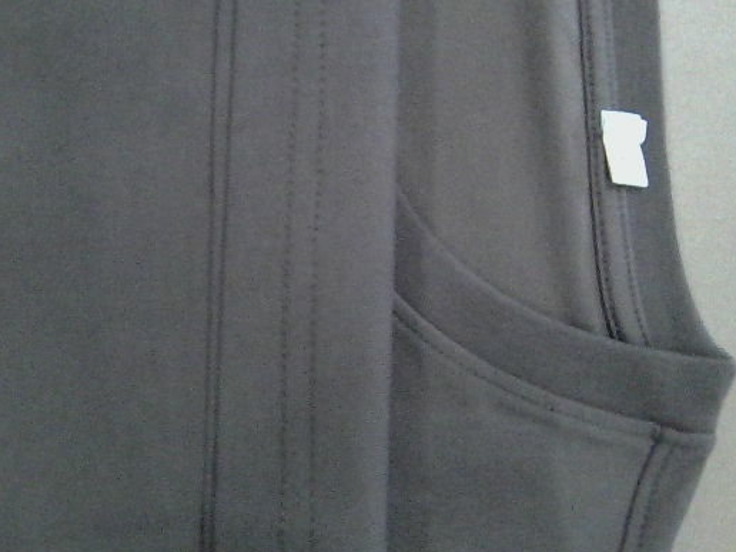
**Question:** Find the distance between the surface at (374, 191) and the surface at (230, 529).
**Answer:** 8.0 cm.

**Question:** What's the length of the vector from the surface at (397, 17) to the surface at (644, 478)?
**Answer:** 12.7 cm.

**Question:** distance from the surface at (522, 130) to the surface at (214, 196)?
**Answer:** 7.8 cm.

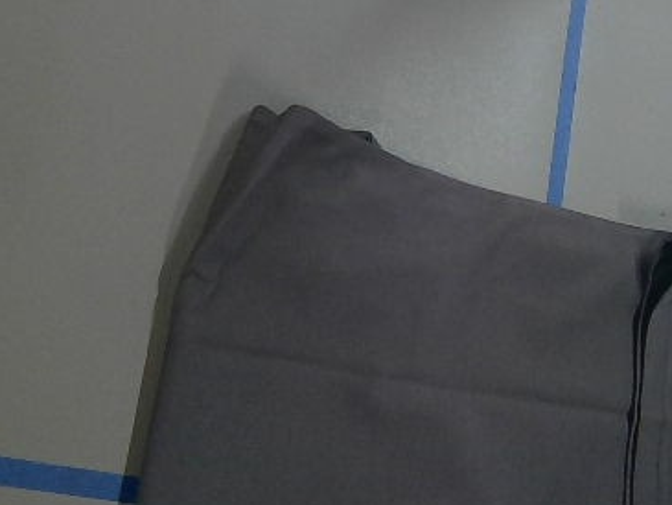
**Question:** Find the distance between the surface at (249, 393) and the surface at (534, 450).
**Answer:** 14.6 cm.

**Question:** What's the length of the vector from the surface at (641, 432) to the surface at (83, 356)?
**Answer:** 27.9 cm.

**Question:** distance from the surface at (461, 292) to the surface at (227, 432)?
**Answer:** 13.0 cm.

